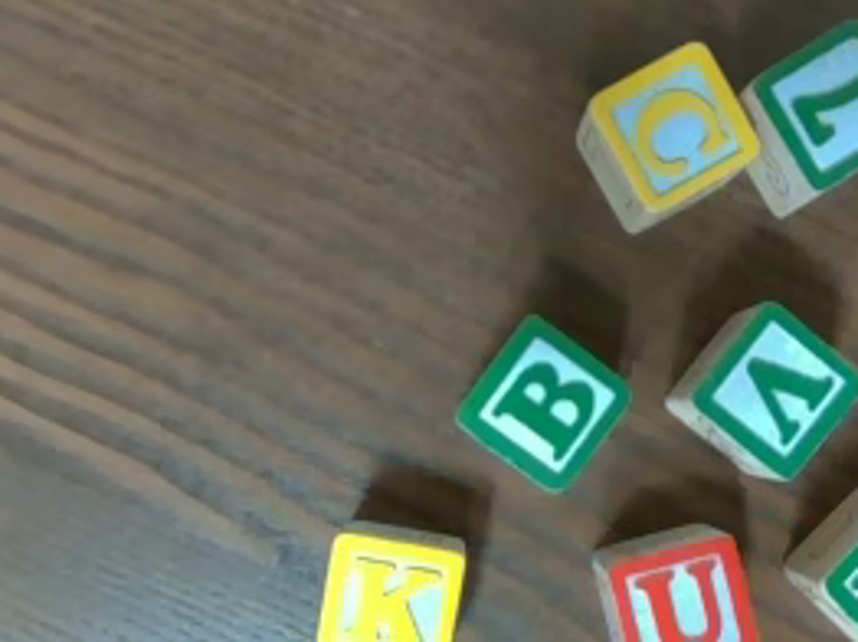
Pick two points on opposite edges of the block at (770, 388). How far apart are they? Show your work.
Actual size: about 3.3 cm
Endpoints: (721, 449), (814, 335)
Size in pixels = sqrt((814 - 721)^2 + (449 - 335)^2) = 147 px
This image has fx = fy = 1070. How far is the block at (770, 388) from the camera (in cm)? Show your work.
Depth = focal length * actual size / size in pixels = 1070 * 3.3 / 147 = 24.0 cm
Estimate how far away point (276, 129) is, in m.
0.27
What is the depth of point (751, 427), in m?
0.24
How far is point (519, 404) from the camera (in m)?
0.24
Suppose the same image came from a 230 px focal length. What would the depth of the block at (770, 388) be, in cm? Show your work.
Depth = focal length * actual size / size in pixels = 230 * 3.3 / 147 = 5.2 cm
